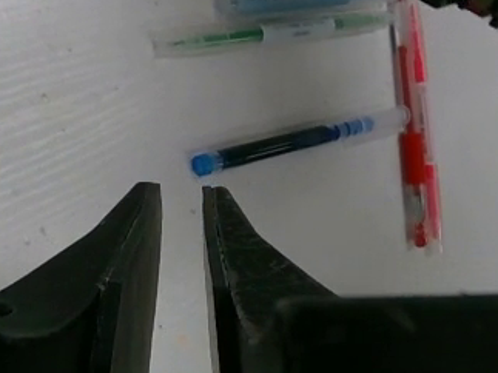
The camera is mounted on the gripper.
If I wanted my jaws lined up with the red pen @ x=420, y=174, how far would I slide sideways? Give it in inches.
Relative to the jaws, the side-to-side position of the red pen @ x=420, y=174 is 5.1 in to the right.
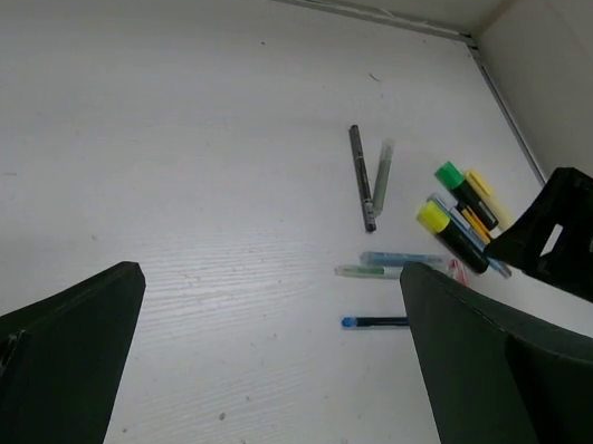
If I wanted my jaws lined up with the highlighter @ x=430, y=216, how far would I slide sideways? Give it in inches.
Relative to the jaws, the side-to-side position of the highlighter @ x=430, y=216 is 7.0 in to the right.
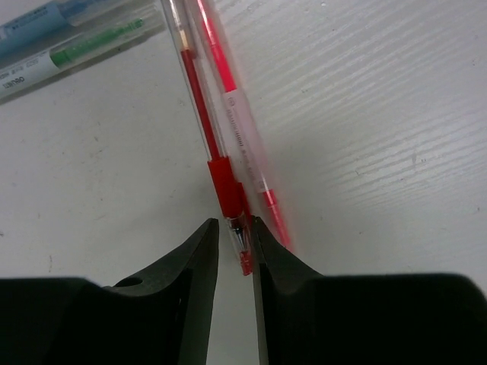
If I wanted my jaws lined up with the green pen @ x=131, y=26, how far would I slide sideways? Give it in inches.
Relative to the jaws, the side-to-side position of the green pen @ x=131, y=26 is 1.8 in to the left.
